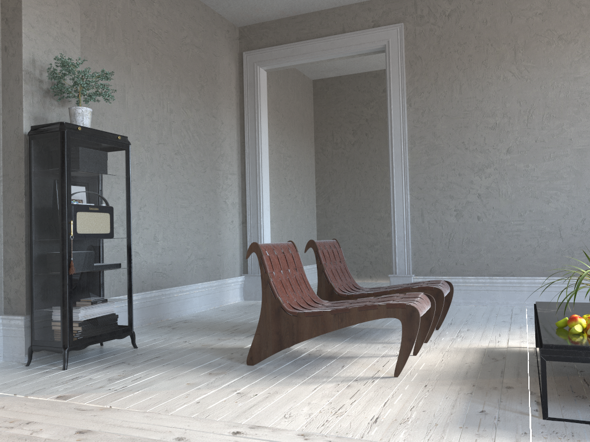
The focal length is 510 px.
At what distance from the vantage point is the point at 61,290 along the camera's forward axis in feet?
9.85

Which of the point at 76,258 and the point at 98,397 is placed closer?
the point at 98,397

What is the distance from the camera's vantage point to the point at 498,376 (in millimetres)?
2606

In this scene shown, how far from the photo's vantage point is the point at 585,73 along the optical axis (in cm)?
477

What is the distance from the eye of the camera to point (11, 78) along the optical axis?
130 inches

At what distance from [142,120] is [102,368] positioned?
238cm

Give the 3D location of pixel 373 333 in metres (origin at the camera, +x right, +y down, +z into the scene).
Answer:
(0.42, 0.84, 3.82)

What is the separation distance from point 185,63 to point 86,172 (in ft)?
7.88

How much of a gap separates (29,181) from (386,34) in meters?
3.86

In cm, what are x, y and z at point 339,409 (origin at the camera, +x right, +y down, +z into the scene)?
(9, 80, 217)

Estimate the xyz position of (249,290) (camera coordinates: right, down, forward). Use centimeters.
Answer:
(-80, 82, 601)

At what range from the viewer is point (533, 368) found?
2729mm

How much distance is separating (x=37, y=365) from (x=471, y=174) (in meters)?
4.08

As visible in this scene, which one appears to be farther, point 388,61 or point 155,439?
point 388,61

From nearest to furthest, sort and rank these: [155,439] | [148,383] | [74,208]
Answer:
[155,439], [148,383], [74,208]

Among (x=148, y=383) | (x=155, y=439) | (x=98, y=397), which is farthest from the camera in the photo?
(x=148, y=383)

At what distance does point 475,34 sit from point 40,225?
14.1ft

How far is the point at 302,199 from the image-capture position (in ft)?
25.6

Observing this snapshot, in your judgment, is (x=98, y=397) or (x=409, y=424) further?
(x=98, y=397)

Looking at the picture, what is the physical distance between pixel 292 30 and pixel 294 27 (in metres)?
0.04

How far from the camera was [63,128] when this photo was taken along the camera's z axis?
3.04 metres

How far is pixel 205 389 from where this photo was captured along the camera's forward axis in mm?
2514

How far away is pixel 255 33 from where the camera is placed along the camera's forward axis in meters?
6.10
